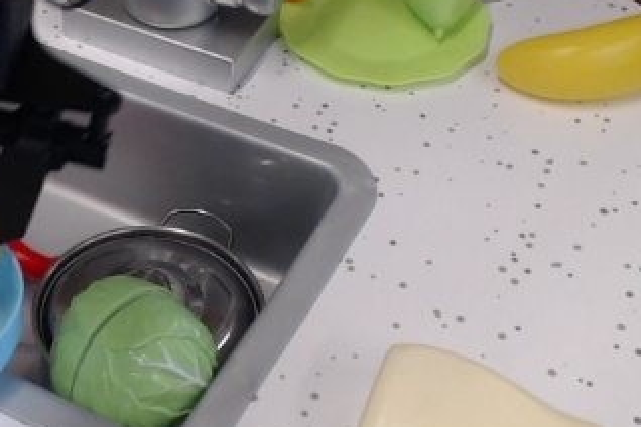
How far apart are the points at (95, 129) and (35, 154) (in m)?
0.02
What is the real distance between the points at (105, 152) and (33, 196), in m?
0.03
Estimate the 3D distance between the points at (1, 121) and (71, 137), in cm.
2.4
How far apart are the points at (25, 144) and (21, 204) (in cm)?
2.7
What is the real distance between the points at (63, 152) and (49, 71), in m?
0.03
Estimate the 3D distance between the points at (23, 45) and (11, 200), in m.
0.05
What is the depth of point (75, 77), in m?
0.41
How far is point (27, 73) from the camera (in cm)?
40.3
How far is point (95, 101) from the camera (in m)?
0.40
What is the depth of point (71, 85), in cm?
40.2
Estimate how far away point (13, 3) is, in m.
0.37
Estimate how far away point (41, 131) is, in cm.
40.5
